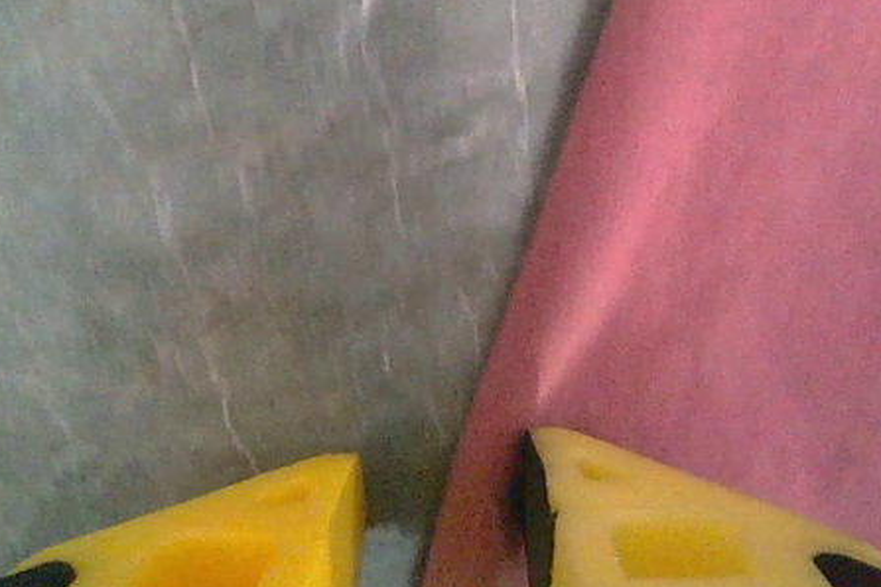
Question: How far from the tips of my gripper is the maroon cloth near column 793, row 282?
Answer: 1.9 in.

